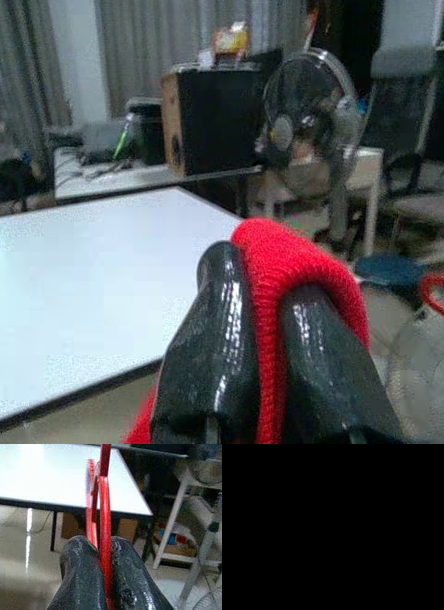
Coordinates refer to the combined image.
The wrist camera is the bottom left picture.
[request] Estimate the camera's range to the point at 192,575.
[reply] about 1.16m
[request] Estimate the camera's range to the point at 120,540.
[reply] about 0.08m
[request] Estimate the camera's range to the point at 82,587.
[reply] about 0.06m
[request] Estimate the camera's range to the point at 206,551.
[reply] about 1.10m
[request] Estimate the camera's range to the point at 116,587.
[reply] about 0.07m
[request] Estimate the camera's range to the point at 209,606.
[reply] about 0.75m
